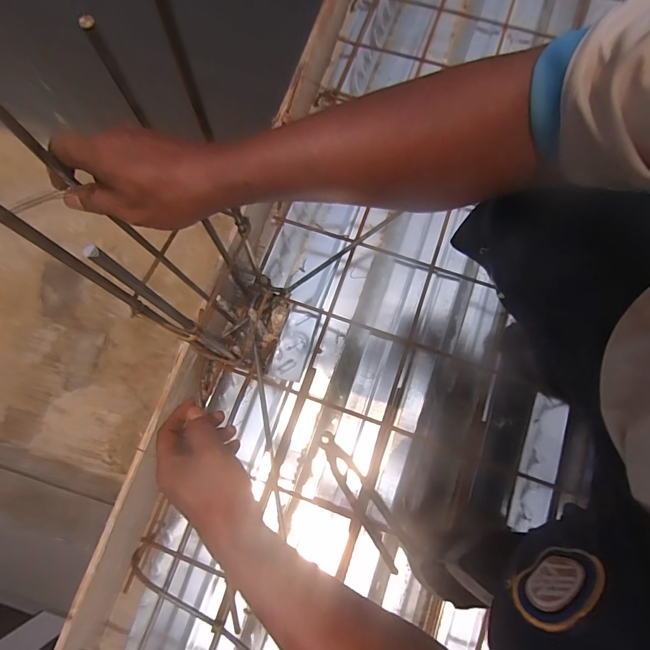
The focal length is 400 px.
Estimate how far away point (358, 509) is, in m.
0.627
